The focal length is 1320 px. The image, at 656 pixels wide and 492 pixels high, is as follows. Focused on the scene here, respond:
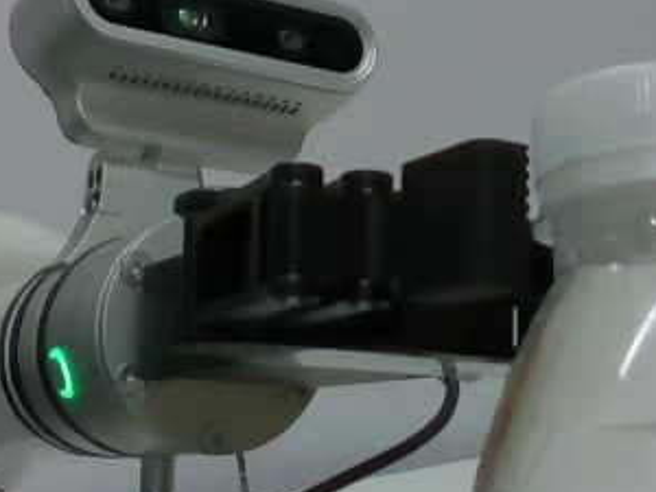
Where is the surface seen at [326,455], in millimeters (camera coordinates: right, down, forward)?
(-1, 129, 811)

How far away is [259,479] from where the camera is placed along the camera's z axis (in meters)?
0.807

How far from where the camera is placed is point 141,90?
1.025 ft

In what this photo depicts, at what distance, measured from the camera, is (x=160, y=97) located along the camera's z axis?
31.6cm

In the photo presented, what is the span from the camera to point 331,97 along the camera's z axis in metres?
0.325

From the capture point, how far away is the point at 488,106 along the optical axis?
2.562 feet

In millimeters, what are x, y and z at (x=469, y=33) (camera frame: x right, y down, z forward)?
(83, -124, 773)

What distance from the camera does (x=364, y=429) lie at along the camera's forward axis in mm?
812

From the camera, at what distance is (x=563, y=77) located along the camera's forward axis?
0.783 m

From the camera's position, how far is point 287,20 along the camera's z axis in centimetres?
31.4

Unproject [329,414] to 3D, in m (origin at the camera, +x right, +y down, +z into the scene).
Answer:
(0.001, 0.103, 0.807)

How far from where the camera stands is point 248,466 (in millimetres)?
805

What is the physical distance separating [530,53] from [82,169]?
0.884 feet
